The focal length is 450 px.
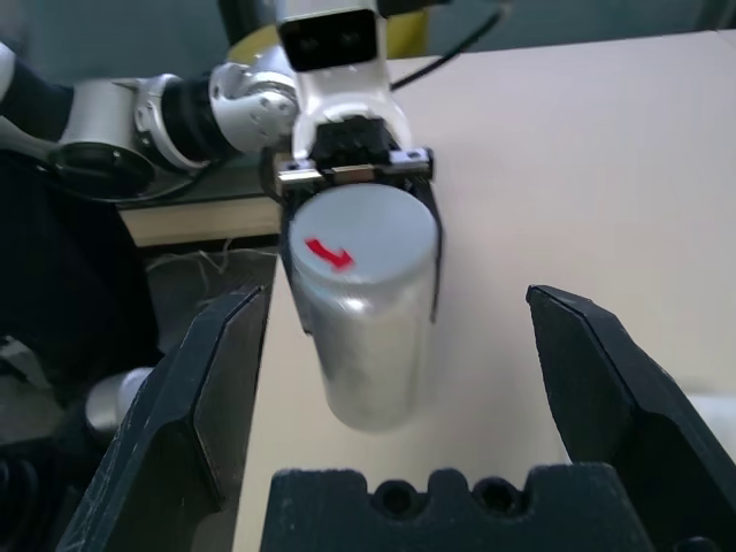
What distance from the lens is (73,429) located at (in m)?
0.42

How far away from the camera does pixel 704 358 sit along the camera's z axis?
12.07 inches

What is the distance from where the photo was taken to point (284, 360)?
0.34 metres

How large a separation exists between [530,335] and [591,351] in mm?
256

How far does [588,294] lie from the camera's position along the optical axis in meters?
0.35

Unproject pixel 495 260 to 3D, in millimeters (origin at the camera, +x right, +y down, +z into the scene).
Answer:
(115, -13, 389)

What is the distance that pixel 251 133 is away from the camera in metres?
0.29

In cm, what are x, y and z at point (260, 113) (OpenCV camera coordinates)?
(-6.2, -10.0, 28.0)

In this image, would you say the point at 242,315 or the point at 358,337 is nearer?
the point at 242,315

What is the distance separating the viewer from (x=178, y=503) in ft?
0.25

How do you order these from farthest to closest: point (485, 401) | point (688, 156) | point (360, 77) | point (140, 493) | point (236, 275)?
point (236, 275)
point (688, 156)
point (485, 401)
point (360, 77)
point (140, 493)

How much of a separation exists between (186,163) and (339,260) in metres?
0.24

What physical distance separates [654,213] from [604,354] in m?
0.40

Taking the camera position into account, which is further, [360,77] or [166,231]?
[166,231]

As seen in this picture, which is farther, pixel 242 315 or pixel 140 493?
pixel 242 315

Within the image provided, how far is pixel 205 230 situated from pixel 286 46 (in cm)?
133.7

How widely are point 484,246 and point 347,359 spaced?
0.908ft

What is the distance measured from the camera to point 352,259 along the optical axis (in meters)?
0.14

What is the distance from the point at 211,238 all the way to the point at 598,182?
48.30 inches

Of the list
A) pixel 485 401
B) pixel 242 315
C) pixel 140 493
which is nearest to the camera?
pixel 140 493

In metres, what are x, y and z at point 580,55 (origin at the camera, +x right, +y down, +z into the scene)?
(0.331, -0.331, 0.676)

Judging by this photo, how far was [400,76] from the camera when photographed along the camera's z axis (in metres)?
0.67

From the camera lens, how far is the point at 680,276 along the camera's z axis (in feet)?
1.17
